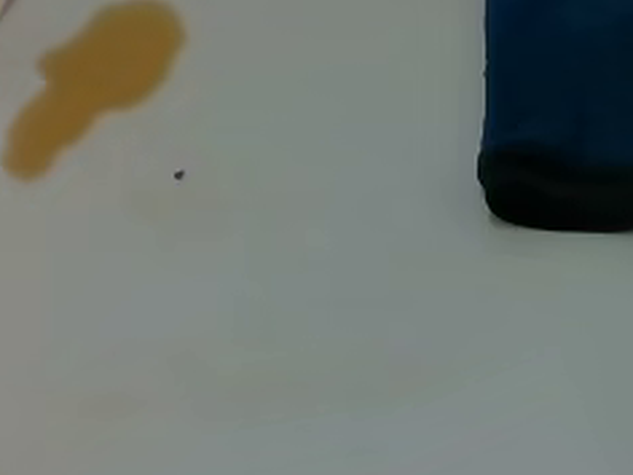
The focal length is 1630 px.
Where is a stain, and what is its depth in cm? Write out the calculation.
Location: (116, 60)
Endpoints: (5, 146), (175, 15)
Size in the image = √((175 − 5)² + (146 − 15)²) = 215 px
Actual size ≈ 8.3 cm
Distance from the camera = focal length × actual size ÷ size in the image = 1630 × 8.3 ÷ 215 = 62.9 cm
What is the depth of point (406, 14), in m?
0.63
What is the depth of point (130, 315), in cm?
56.3
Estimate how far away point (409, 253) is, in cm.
57.2
